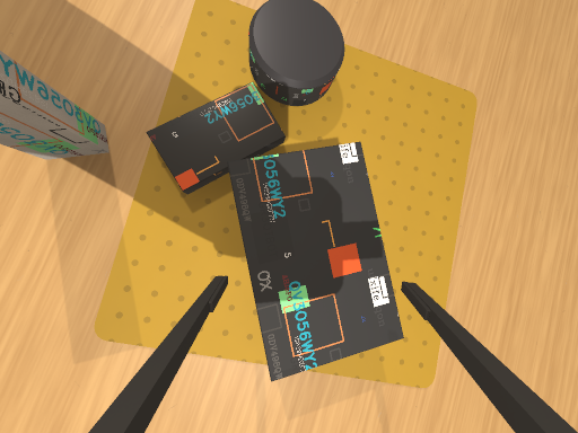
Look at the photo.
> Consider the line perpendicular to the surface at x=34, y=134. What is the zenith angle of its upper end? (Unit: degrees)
90 deg
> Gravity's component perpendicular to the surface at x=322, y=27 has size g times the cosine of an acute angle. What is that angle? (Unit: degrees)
0 deg
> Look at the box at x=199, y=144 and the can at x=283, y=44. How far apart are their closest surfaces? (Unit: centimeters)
0.6 centimetres
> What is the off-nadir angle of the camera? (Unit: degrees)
10 deg
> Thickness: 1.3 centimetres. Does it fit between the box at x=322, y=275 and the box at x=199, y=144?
nope
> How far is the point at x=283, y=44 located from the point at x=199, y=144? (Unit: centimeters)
11.0 centimetres
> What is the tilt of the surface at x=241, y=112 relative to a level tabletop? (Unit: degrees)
0 deg
